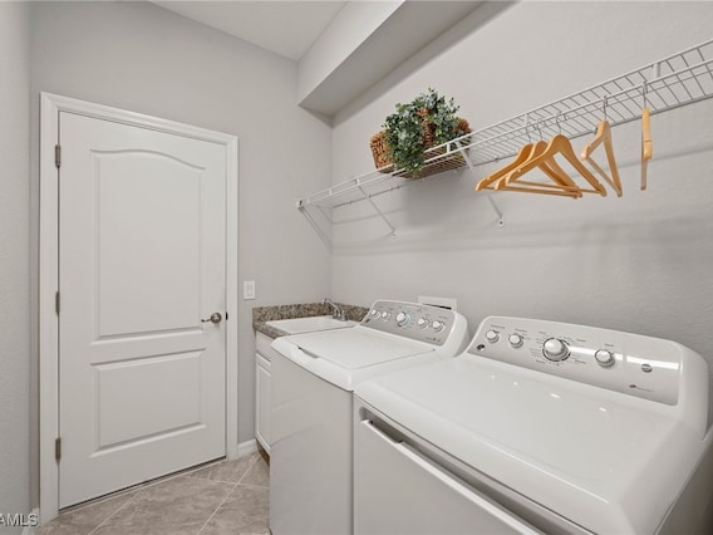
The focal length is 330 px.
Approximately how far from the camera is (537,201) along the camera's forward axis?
1.30 metres

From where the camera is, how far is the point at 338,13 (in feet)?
6.43

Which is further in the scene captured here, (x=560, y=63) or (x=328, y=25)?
(x=328, y=25)

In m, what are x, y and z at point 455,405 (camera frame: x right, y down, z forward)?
(0.23, 0.33, 0.78)

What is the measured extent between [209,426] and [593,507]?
2.12 meters

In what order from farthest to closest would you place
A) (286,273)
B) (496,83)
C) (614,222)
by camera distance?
(286,273) → (496,83) → (614,222)

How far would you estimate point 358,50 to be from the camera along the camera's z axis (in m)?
1.82

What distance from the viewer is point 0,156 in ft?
3.61

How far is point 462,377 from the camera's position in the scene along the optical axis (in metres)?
0.97

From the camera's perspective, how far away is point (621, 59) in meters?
1.08

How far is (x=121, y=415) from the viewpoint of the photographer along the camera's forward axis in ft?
5.84

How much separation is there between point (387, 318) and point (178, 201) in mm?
1425

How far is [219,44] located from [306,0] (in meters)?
0.67

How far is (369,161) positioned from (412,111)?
781 mm

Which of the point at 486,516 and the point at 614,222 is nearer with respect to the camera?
the point at 486,516

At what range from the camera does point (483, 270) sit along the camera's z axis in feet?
4.88

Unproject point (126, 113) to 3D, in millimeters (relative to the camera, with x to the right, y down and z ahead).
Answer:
(-1280, -854, 1791)

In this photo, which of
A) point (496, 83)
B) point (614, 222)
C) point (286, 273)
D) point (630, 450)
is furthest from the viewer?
point (286, 273)

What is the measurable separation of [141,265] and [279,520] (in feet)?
4.85

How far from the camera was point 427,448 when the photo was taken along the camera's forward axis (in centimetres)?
73

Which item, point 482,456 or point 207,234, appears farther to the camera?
point 207,234

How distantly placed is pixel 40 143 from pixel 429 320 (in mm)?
2047

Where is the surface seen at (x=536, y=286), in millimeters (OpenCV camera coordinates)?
(713, 77, 1298)
